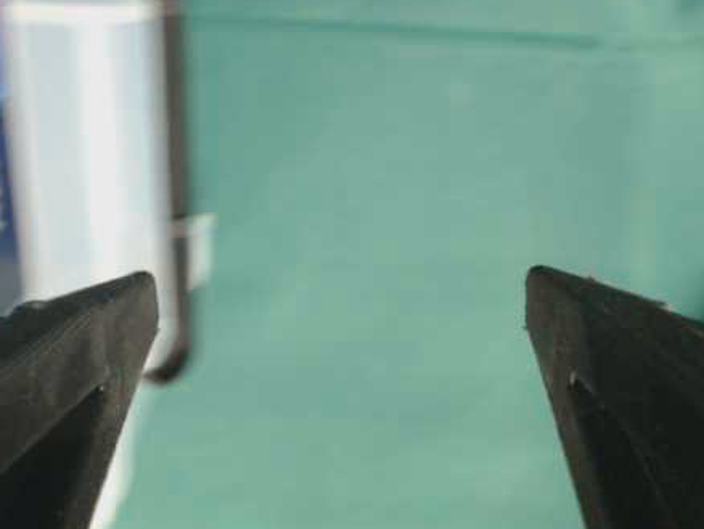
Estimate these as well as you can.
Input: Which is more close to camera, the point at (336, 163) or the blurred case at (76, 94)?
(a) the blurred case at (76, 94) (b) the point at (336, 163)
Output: (a)
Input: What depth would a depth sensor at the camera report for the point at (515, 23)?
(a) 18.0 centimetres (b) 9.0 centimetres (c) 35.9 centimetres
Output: (c)
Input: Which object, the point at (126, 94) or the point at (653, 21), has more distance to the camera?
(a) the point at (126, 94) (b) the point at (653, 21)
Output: (b)
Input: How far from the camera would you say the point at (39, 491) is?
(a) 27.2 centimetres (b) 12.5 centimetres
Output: (b)
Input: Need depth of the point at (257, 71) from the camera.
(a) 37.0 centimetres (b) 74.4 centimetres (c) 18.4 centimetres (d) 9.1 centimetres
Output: (a)
